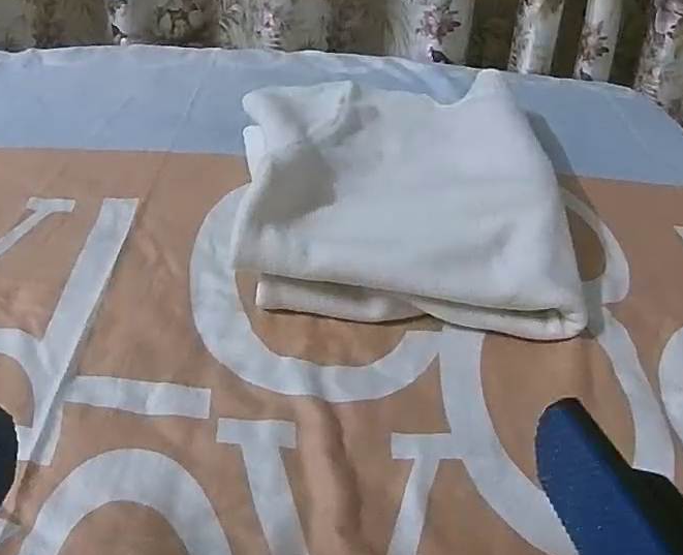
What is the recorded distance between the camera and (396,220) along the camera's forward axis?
0.35 m

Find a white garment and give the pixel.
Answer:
(414,219)

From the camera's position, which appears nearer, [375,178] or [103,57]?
[375,178]

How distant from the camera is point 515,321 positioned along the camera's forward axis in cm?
34.1

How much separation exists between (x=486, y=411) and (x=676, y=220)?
0.903ft

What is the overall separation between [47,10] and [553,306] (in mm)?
853

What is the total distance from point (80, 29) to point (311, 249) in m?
0.78

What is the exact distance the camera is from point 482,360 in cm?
33.1

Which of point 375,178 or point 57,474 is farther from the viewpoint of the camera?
point 375,178

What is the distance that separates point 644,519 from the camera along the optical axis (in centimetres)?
7.7

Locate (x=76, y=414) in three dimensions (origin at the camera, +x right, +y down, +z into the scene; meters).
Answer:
(-0.121, 0.066, 0.273)

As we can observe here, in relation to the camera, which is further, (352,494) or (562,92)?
(562,92)

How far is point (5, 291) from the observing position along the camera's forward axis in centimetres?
33.3

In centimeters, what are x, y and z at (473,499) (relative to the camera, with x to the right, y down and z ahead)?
(5.9, 9.7, 26.2)

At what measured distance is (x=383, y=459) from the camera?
277mm

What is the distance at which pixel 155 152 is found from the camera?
1.555 ft

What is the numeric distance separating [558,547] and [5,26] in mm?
922

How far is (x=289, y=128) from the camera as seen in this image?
15.43 inches
